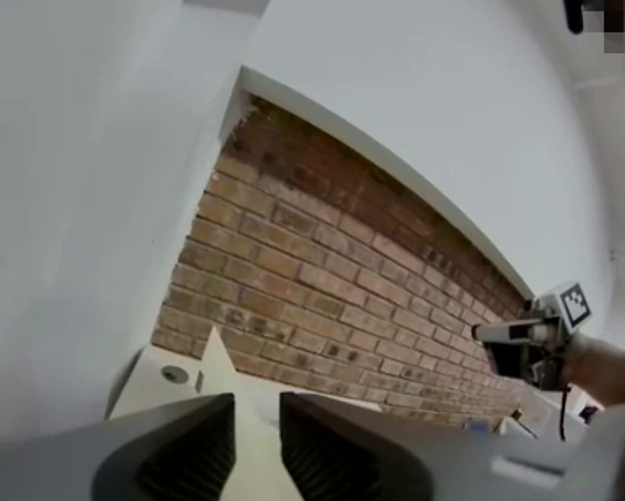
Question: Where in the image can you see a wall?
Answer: column 243, row 304

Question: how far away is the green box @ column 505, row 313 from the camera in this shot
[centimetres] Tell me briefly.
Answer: I can't tell, because I don't see any green box.

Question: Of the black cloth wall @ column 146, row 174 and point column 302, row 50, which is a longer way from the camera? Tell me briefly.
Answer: I don't see any black cloth wall in this image.

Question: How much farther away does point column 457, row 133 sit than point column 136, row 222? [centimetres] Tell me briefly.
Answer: My estimate is 31.4 centimetres.

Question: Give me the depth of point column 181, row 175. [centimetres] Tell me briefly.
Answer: About 35.2 centimetres from the camera.

